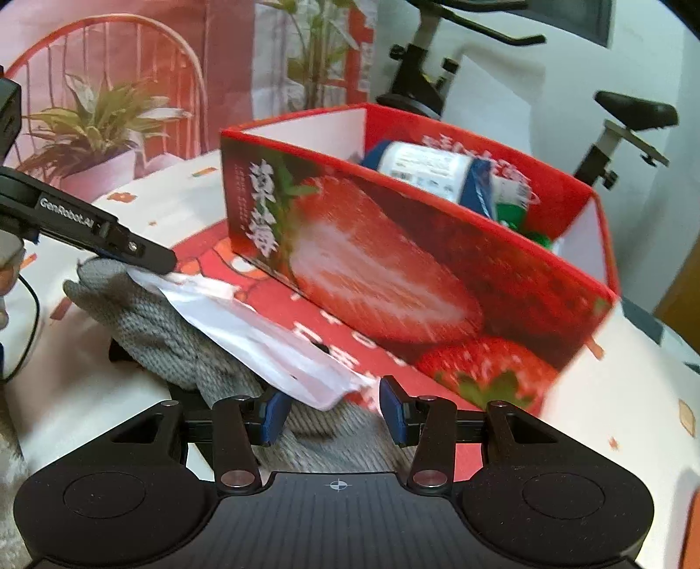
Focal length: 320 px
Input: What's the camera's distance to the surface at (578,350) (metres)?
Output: About 0.140m
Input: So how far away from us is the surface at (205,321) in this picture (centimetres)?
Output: About 15.6cm
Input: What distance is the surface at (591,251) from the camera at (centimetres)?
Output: About 18.2cm
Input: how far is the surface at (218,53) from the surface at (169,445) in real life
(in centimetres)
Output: About 63.7cm
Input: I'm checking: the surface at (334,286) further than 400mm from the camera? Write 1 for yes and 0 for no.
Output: 0
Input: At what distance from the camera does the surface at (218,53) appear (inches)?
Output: About 17.0in
